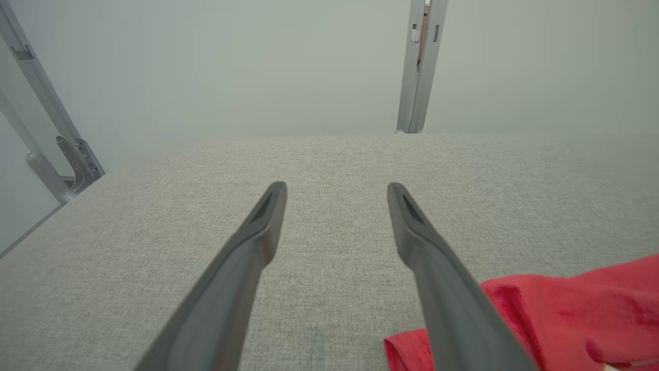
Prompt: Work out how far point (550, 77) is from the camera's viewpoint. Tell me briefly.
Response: Roughly 60.8 centimetres from the viewpoint.

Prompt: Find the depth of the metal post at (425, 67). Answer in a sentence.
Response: It's 61.3 centimetres away.

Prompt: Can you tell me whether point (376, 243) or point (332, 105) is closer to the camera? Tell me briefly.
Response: Point (376, 243), it seems.

